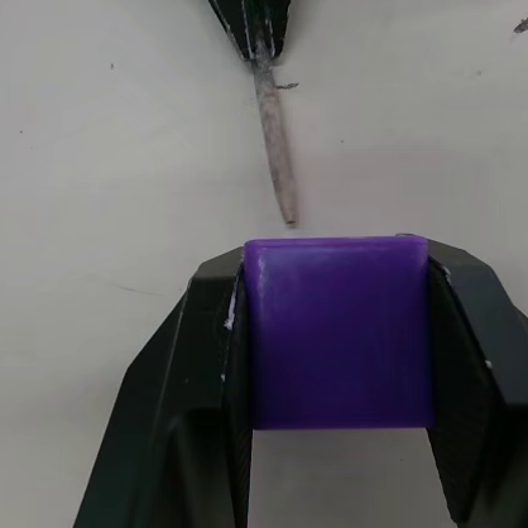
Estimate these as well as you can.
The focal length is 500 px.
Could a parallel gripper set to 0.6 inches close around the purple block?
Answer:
no
